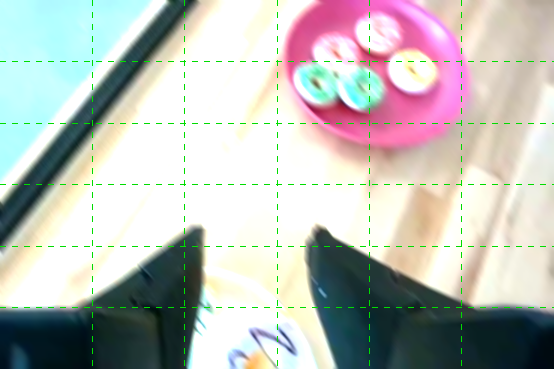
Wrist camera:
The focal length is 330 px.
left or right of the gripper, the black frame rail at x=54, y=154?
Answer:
From what I can see, left.
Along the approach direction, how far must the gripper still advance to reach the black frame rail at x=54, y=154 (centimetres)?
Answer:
Approx. 23.4 centimetres.
